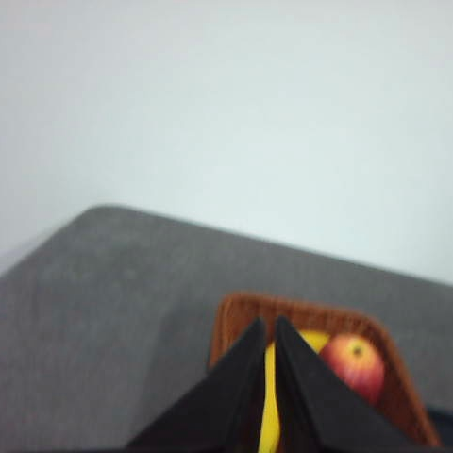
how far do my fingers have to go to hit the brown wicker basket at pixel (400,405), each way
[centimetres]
right by 11.8 centimetres, down by 22.1 centimetres, forward by 20.8 centimetres
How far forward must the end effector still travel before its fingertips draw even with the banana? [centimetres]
15.9 centimetres
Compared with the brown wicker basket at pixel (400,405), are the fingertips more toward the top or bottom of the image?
top
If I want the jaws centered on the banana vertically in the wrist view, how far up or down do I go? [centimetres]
down by 20.6 centimetres
